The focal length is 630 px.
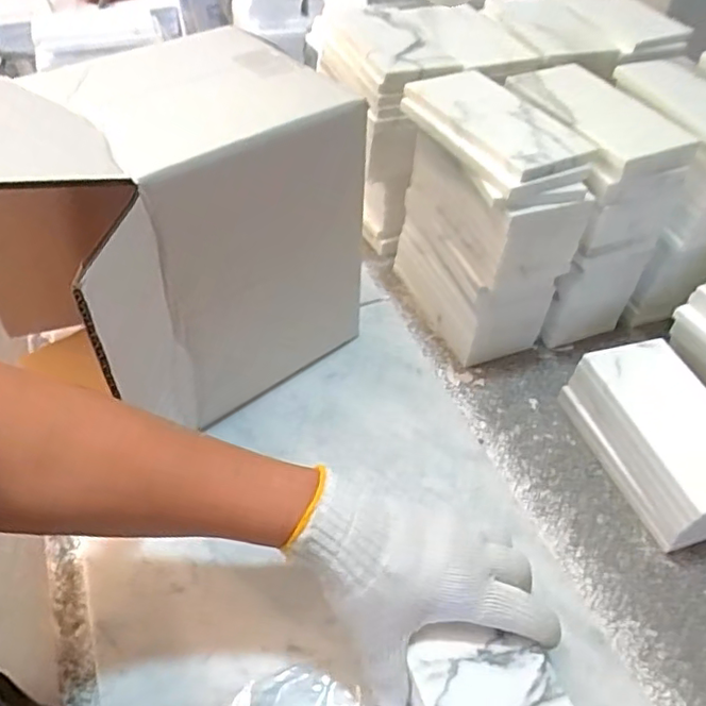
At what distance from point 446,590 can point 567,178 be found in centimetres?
30.7

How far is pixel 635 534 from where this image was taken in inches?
18.77

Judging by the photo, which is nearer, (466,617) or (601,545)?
(466,617)

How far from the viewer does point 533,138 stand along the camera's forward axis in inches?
18.64

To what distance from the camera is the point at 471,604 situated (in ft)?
1.147

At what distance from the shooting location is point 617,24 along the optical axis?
66.0 cm

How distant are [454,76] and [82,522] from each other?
0.463 metres

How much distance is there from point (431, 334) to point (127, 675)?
37.2 cm

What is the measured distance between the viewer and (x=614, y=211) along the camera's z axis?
496 mm

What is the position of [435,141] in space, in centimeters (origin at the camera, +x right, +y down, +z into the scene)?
(6.8, -17.4, 52.1)

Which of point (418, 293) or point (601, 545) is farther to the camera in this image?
point (418, 293)

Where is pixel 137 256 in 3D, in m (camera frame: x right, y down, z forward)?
(-0.130, -0.058, 0.381)

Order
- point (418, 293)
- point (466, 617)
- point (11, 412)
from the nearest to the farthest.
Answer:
point (11, 412)
point (466, 617)
point (418, 293)

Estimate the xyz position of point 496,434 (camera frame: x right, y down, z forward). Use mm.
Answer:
(120, 68, 528)

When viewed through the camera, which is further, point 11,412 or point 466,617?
point 466,617

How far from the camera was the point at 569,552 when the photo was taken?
456 mm

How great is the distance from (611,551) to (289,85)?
409 millimetres

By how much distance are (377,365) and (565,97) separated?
0.922 feet

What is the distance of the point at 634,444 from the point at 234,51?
409mm

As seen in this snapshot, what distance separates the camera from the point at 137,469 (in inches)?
12.42

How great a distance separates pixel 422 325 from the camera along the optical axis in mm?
611

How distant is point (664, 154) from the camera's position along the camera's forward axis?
47.9 centimetres

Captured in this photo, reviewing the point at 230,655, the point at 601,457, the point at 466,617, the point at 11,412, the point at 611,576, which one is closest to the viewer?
the point at 11,412
